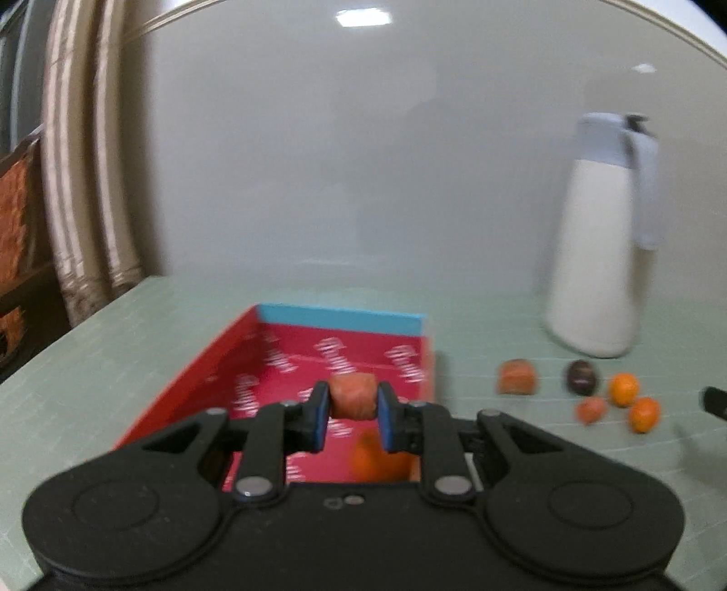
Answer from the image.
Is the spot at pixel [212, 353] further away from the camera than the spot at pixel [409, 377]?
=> No
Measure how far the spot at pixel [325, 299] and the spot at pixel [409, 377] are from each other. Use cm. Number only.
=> 21.1
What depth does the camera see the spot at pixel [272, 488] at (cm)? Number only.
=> 5.9
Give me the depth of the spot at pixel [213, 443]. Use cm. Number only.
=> 7.6
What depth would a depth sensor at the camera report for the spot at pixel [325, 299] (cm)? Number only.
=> 47.5
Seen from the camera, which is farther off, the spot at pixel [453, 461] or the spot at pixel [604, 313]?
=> spot at pixel [604, 313]
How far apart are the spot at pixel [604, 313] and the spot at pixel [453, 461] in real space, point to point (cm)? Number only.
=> 32.0
